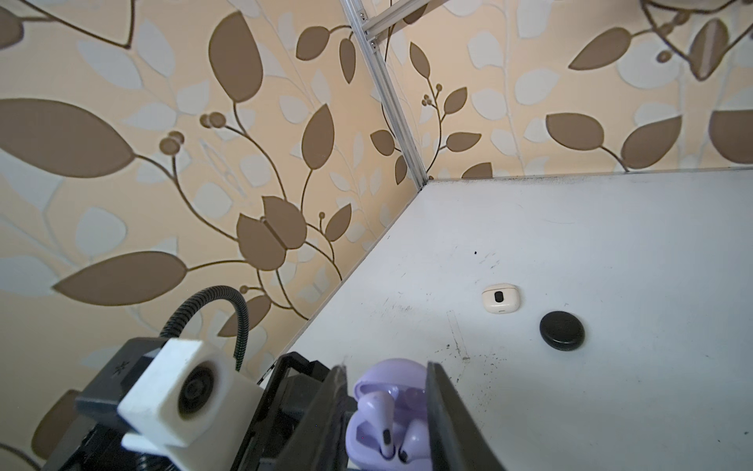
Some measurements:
[request] The white case at column 501, row 299 to the left of the fingertips? (yes/no)
[reply] no
[request] Horizontally in the image, which side of the black round case at column 561, row 330 is the gripper on?
[reply] left
